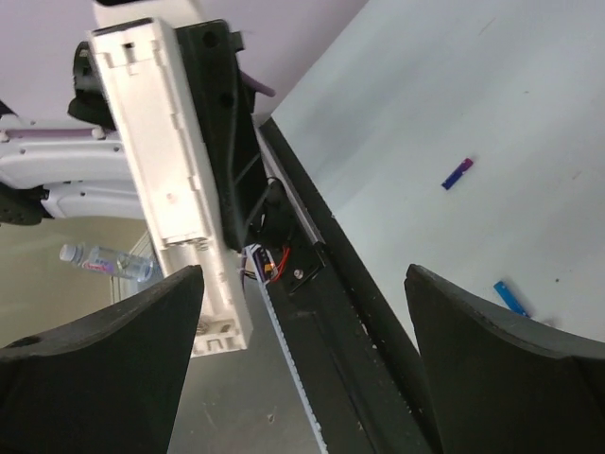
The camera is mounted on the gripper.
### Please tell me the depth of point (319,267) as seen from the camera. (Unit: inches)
Roughly 20.6 inches.

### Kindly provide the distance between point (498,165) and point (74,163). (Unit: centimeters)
Roughly 44.4 centimeters.

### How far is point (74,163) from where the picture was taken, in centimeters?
Roughly 35.6 centimeters.

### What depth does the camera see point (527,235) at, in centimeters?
Roughly 37.1 centimeters.

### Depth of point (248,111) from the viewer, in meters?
Roughly 0.222 meters.

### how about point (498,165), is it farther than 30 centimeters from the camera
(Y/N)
Y.

